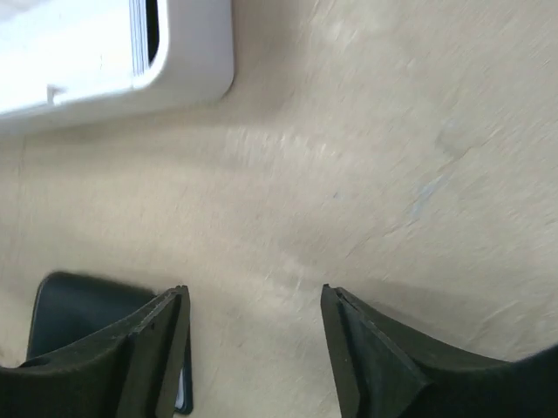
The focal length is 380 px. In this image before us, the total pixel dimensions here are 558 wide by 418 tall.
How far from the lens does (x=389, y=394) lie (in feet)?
0.25

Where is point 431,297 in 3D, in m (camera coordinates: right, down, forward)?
(0.062, 0.036, 0.157)

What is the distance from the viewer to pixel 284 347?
0.19m

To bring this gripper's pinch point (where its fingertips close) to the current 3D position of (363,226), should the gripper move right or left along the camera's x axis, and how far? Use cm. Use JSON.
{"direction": "right", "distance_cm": 4.5}

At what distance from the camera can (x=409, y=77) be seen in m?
0.15

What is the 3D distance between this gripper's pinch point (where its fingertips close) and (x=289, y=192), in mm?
52

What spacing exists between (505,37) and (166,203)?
0.18 meters

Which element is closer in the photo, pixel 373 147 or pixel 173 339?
pixel 173 339

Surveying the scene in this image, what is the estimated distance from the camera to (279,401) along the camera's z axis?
0.634 ft

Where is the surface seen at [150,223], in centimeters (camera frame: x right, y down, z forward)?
(-7.7, 0.9, 22.4)

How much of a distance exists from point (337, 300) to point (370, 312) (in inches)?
0.62

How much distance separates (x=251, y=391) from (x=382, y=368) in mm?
141

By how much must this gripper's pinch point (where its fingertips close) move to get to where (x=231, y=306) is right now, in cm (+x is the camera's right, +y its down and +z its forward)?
(-1.7, 2.4, 5.5)

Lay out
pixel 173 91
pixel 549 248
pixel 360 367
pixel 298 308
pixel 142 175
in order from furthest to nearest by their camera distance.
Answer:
pixel 142 175 → pixel 298 308 → pixel 173 91 → pixel 549 248 → pixel 360 367

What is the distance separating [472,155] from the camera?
147mm

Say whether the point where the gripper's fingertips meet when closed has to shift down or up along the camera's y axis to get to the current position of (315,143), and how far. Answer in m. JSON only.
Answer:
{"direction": "up", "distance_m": 0.058}

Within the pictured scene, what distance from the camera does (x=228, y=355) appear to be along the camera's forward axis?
20.6 centimetres

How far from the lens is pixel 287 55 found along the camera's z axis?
6.98 inches

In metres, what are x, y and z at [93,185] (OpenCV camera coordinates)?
(-0.123, -0.016, 0.245)

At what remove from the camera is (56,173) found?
0.858 feet

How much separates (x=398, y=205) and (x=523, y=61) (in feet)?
0.22

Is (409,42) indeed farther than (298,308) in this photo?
No

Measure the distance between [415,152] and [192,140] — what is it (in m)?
0.12

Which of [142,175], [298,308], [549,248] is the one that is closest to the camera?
[549,248]

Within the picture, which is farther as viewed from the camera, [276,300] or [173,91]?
[276,300]

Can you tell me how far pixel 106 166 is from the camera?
23.7cm

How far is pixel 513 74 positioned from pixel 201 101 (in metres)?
0.14
